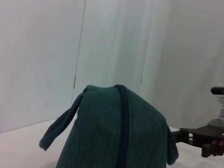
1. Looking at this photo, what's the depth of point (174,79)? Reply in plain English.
Point (174,79) appears at a camera distance of 155.6 centimetres.
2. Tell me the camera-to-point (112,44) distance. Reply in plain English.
The depth of point (112,44) is 93.1 centimetres.
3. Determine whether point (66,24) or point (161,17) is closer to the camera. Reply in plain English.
Between point (66,24) and point (161,17), the one closer to the camera is point (66,24).
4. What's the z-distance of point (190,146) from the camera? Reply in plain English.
The range from the camera to point (190,146) is 66.0 centimetres.
